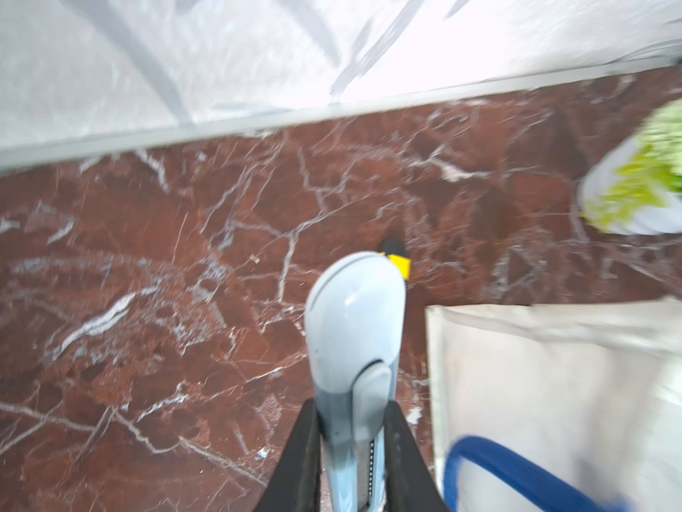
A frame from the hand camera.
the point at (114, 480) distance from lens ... 0.31 meters.
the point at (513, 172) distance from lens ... 0.39 meters.
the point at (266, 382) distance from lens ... 0.33 meters.
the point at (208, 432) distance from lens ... 0.32 meters.
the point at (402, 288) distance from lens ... 0.07 meters.
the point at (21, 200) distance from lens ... 0.36 meters.
